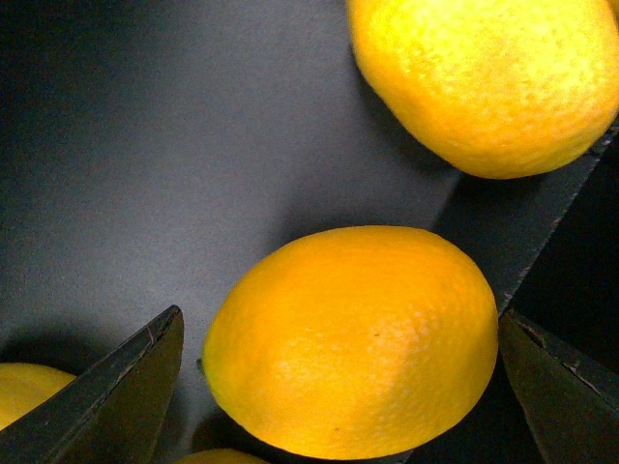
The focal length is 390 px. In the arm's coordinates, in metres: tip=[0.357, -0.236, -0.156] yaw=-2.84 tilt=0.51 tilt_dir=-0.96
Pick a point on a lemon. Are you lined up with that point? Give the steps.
Lemon: at (354, 339)
Where the gripper would land: (340, 323)
Offset right in the picture ≈ 0.004 m
Offset up in the picture ≈ 0.000 m
Picture right, in the arm's axes = (cos(yaw), sin(yaw)) = (cos(-2.84), sin(-2.84)) = (-0.955, -0.297)
Picture up, in the arm's axes = (-sin(yaw), cos(yaw)) = (0.297, -0.955)
Move = offset right × picture right + offset up × picture up = 0.004 × (-0.955, -0.297) + 0.000 × (0.297, -0.955) = (-0.004, -0.001) m
Goal = tip + move = (0.357, -0.236) + (-0.004, -0.001) = (0.353, -0.237) m
Length of the move = √((-0.004)² + (-0.001)²) = 0.004 m
Lined up (within 0.02 m)? 0.004 < 0.02, so yes
